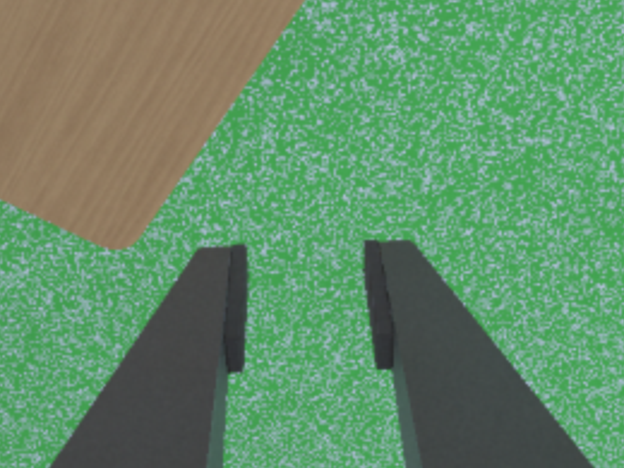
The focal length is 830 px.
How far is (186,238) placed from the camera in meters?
0.279

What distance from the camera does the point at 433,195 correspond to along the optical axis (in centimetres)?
27.4

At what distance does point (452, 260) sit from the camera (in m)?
0.291

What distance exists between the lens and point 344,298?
0.299 metres
